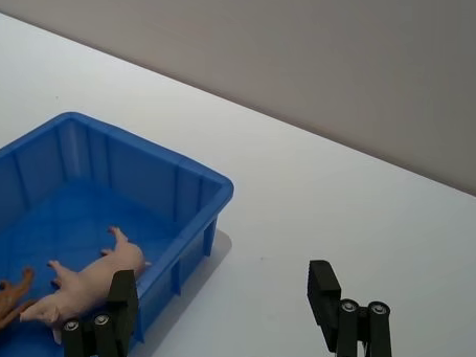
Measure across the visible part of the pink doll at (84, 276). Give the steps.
Physical span: about 8.6 cm
Endpoints: (32, 320), (128, 240)
Apparent span = sqrt((128 - 32)^2 + (320 - 240)^2) = 125 px
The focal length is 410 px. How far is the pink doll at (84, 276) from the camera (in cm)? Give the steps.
Distance = focal length * physical span / apparent span = 410 * 8.6 / 125 = 28.2 cm
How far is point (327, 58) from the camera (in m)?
0.475
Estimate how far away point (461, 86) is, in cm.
41.7
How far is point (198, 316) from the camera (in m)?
0.315
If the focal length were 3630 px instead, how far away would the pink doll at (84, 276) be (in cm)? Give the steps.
Distance = focal length * physical span / apparent span = 3630 * 8.6 / 125 = 249.7 cm
